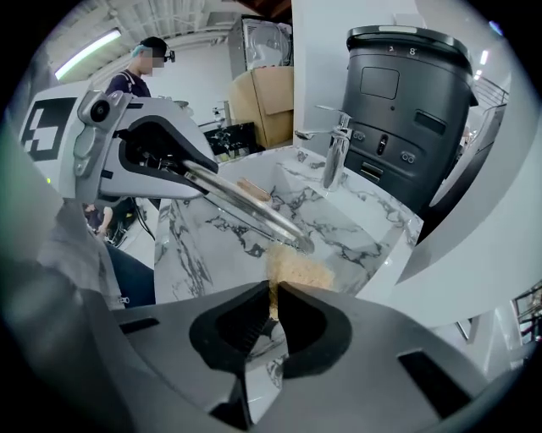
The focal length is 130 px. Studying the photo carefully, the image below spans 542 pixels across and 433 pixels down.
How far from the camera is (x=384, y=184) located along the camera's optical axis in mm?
466

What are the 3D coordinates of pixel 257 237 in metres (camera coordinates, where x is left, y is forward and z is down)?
(0.048, 0.373, 0.056)

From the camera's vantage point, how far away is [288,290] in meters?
0.087

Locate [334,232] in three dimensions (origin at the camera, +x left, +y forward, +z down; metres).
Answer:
(-0.154, 0.303, 0.037)

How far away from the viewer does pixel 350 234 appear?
0.856ft

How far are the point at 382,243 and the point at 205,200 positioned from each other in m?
0.469

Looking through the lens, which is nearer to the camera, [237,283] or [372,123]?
[237,283]

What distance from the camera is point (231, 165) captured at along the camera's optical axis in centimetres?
34.6

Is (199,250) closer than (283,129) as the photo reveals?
Yes

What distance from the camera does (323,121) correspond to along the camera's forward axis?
668 mm

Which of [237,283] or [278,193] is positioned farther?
[278,193]

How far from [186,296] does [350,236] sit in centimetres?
32.5

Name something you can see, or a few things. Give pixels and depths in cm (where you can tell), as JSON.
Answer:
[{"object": "chrome faucet", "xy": [336, 161], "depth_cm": 25.0}, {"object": "sponge", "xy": [297, 272], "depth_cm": 11.3}, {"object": "large black appliance", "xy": [416, 110]}]

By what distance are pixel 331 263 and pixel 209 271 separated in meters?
0.318

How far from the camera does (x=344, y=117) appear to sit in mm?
189

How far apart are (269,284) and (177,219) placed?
25.1 cm

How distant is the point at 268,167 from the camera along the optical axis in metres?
0.418

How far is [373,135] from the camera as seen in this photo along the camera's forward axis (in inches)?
15.93
